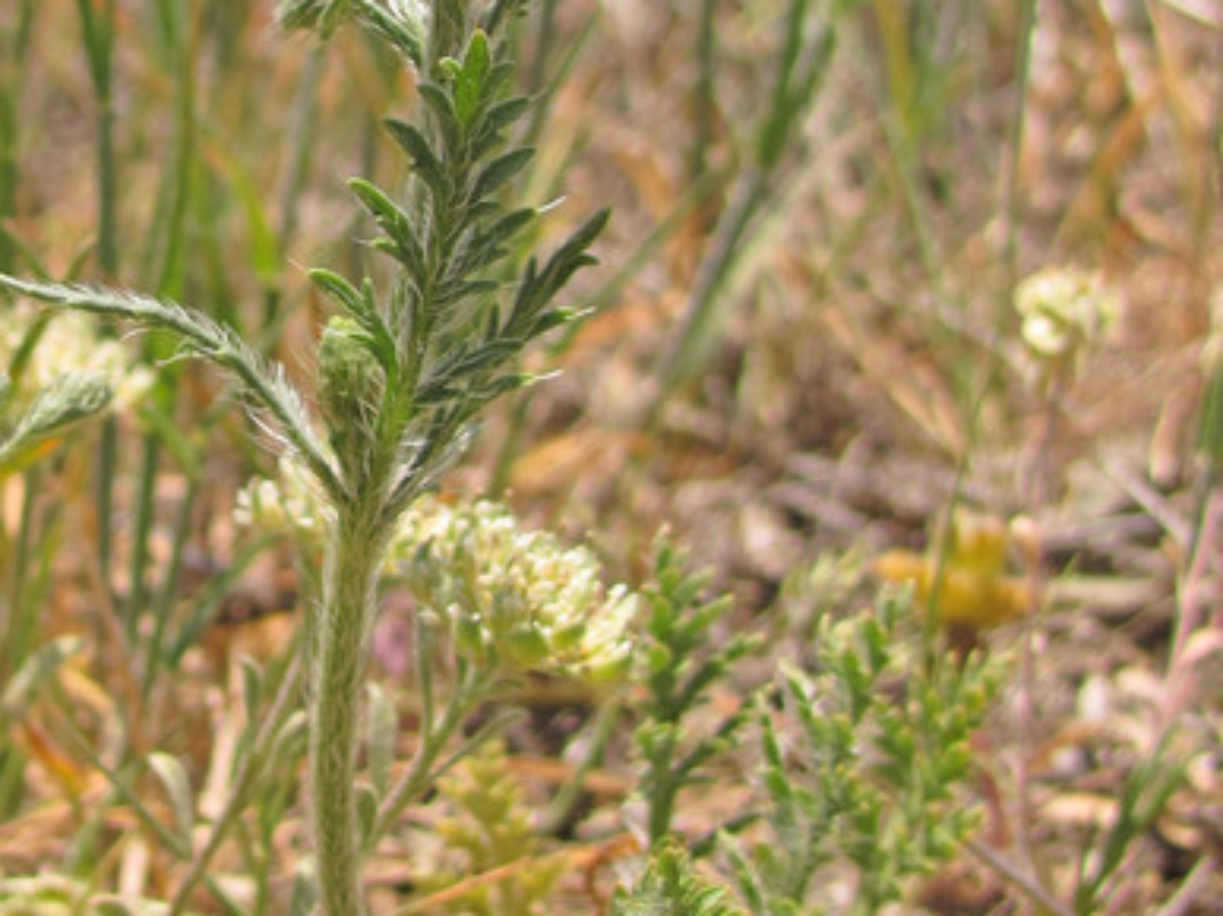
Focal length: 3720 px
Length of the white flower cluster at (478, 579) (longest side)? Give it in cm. Around 3.5 cm
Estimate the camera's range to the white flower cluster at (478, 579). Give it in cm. Around 31.4 cm
